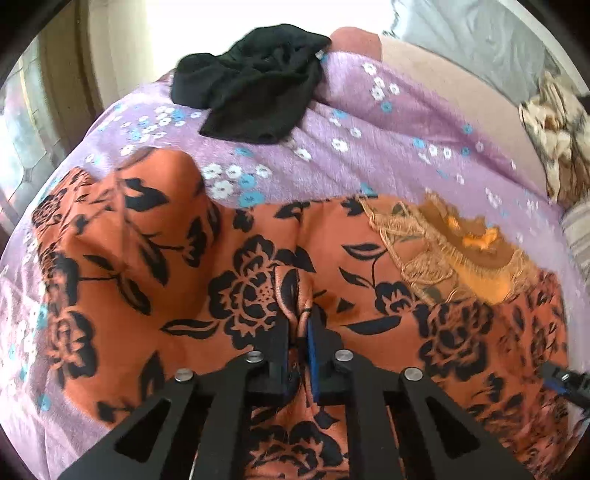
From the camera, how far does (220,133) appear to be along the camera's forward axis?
0.829 ft

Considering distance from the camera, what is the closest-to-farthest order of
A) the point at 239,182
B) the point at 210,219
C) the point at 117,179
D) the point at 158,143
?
the point at 117,179, the point at 210,219, the point at 239,182, the point at 158,143

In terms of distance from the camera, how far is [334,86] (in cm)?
32.4

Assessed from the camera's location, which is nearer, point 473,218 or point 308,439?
point 308,439

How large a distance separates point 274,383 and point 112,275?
3.85 inches

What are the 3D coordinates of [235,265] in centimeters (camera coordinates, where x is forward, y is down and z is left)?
(15.8, 0.8, 4.2)

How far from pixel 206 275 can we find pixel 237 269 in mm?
24

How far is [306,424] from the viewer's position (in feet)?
0.318

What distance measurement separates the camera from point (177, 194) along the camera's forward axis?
0.108 meters

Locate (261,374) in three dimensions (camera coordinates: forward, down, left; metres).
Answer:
(0.075, 0.044, 0.012)

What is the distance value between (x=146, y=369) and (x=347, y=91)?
453 millimetres

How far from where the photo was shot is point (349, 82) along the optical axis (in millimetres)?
312

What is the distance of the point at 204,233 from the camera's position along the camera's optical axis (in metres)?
0.133

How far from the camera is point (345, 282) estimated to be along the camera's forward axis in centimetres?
15.9

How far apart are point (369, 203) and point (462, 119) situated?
0.343 meters

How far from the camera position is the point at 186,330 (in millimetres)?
119

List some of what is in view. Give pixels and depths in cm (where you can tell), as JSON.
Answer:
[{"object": "orange floral garment", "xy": [155, 281], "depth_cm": 10.7}, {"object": "purple floral bedsheet", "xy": [387, 148], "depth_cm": 28.7}, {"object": "lilac flowered sheet", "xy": [424, 122], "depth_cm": 32.3}, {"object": "beige mattress", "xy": [435, 67]}]

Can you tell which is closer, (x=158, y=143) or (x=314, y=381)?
(x=314, y=381)
